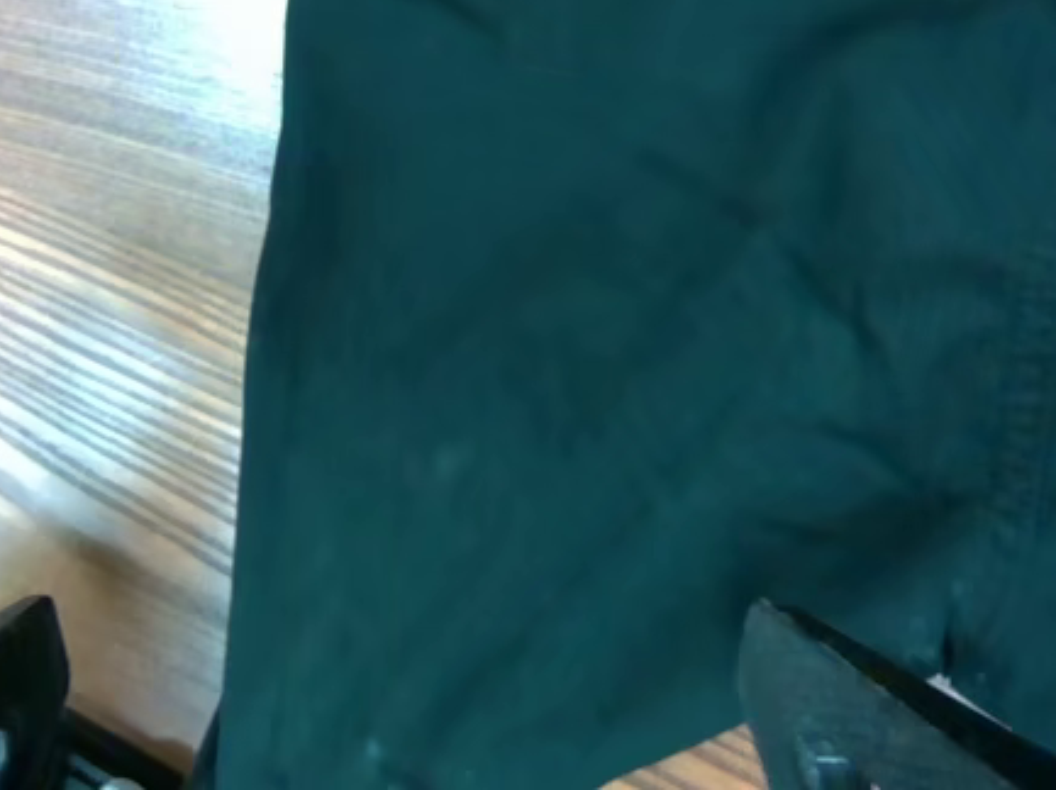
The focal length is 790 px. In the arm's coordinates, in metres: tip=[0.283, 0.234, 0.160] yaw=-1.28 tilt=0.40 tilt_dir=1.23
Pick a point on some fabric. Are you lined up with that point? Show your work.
Fabric: pixel (732, 293)
Going straight down, the gripper lands at: (581, 381)
Offset right in the image ≈ 0.038 m
Offset up in the image ≈ 0.026 m
Image right, in the arm's axes = (cos(yaw), sin(yaw)) = (cos(-1.28), sin(-1.28)) = (0.287, -0.958)
Image up, in the arm's axes = (-sin(yaw), cos(yaw)) = (0.958, 0.287)
Move = offset right × image right + offset up × image up = 0.038 × (0.287, -0.958) + 0.026 × (0.958, 0.287) = (0.036, -0.029) m
New position = tip + move = (0.283, 0.234) + (0.036, -0.029) = (0.319, 0.205) m
Length of the move = √(0.036² + (-0.029)²) = 0.046 m
Lined up (within 0.02 m)? 0.046 ≥ 0.02, so no
